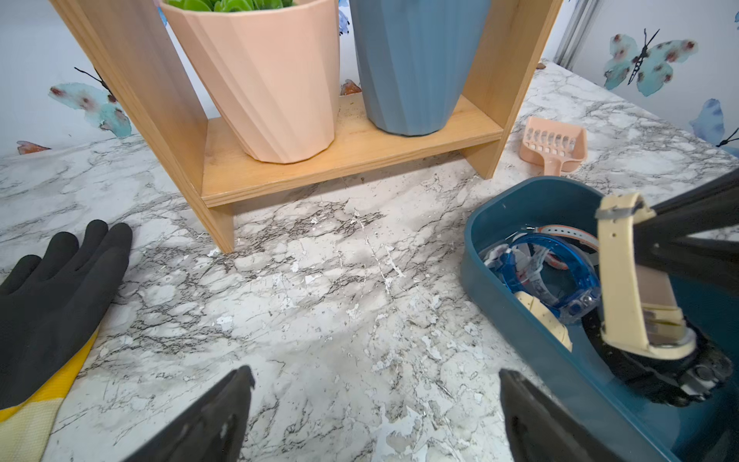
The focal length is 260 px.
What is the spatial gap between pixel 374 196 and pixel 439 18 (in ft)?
0.63

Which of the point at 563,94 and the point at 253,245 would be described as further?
the point at 563,94

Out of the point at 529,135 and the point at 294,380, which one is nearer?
the point at 294,380

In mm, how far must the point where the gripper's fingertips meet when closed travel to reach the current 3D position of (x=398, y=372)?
145

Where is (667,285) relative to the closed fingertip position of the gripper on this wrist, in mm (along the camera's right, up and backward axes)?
(138, 29, -26)

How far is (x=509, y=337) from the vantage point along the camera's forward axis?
0.23m

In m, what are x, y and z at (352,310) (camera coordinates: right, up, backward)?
(-0.021, -0.071, -0.258)

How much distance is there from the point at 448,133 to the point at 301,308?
0.808 ft

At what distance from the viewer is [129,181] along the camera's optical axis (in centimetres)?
37.6

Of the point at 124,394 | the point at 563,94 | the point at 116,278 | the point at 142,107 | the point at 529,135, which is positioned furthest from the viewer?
the point at 563,94

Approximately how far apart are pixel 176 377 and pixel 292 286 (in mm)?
118

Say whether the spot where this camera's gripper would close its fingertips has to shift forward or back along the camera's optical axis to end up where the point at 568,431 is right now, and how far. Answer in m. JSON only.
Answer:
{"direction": "back", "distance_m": 0.033}

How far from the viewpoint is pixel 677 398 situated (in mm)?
181

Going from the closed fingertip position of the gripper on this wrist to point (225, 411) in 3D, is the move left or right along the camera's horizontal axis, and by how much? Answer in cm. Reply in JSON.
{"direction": "left", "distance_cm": 4.7}

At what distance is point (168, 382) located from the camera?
8.70 inches

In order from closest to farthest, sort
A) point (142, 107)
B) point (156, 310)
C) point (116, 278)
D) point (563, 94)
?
point (142, 107), point (116, 278), point (156, 310), point (563, 94)

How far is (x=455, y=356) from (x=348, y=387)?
97 millimetres

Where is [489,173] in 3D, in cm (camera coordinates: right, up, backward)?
(16.3, 8.1, -36.3)

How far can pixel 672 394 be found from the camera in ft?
0.60

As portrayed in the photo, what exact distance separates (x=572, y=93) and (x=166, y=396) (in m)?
0.77

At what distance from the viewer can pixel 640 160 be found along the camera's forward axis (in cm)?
39.6

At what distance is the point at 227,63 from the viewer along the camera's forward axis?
7.33 inches

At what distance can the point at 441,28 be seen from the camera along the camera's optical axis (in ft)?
0.69

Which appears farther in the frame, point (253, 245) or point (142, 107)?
point (253, 245)

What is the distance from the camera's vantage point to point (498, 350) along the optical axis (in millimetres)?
235

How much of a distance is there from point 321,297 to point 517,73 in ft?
0.99

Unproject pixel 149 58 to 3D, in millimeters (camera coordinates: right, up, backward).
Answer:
(-180, 133, -208)
